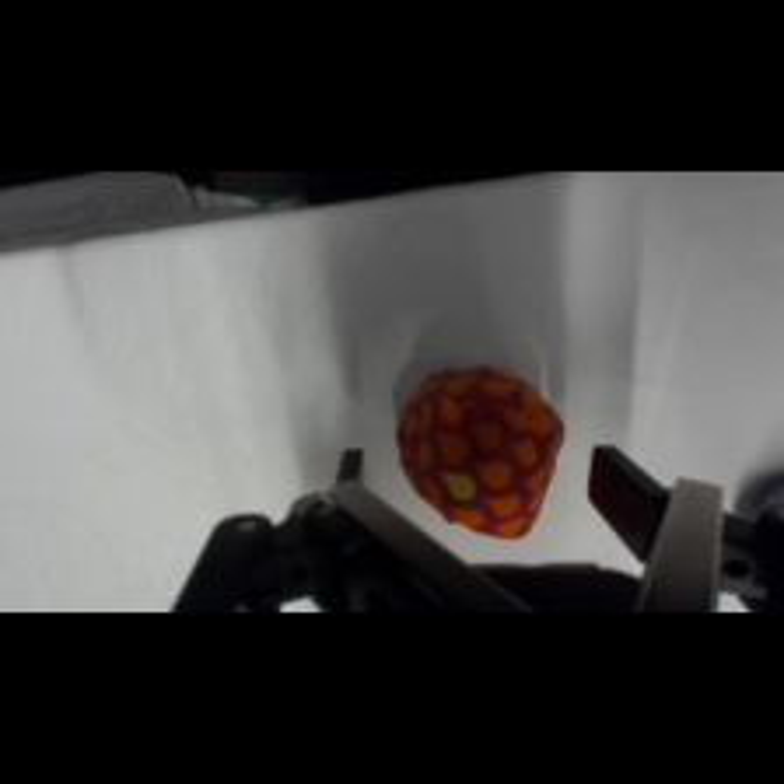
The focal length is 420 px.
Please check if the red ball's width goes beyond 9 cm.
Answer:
no
